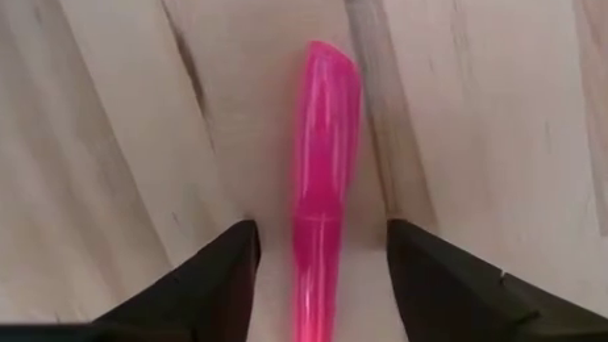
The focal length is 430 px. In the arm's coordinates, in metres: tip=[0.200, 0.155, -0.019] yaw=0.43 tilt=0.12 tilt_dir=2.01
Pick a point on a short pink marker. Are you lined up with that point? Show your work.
Short pink marker: pixel (321, 205)
Spot straight below the gripper: (324, 242)
Error right in the picture ≈ -0.001 m
Error up in the picture ≈ 0.012 m
Picture right, in the arm's axes = (cos(yaw), sin(yaw)) = (cos(0.43), sin(0.43)) = (0.909, 0.417)
Picture up, in the arm's axes = (-sin(yaw), cos(yaw)) = (-0.417, 0.909)
Move = error right · picture right + error up · picture up = -0.001 · (0.909, 0.417) + 0.012 · (-0.417, 0.909) = (-0.006, 0.010) m
Goal = tip + move = (0.200, 0.155) + (-0.006, 0.010) = (0.194, 0.165) m
Distance to move = √((-0.006)² + 0.010²) = 0.012 m
Lined up (within 0.02 m)? 0.012 < 0.02, so yes
